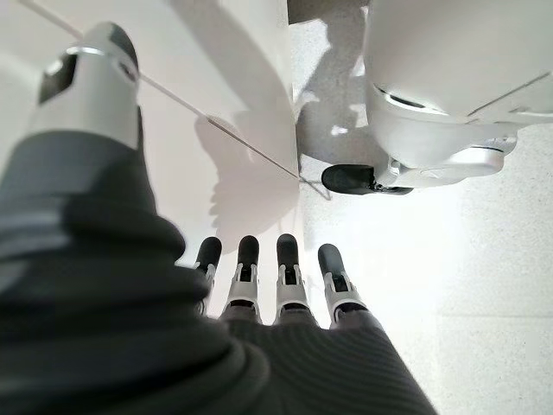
### In three-dimensional space, how far apart are pixel (200, 147) and pixel (154, 43)? Reply in plain English.
That's roughly 66 millimeters.

### How far does the camera sit from pixel (200, 147)? Reply in plain English.
Pixel (200, 147) sits about 193 millimeters away.

### Is the camera closer to pixel (301, 38) than to pixel (154, 43)? Write 1 for yes and 0 for no.
0

### Can you tell how far pixel (330, 81) is from the camera? Reply in plain English.
Roughly 646 millimeters.

### What's the distance to pixel (243, 23) from the camera position? Reply in plain English.
Roughly 312 millimeters from the viewpoint.

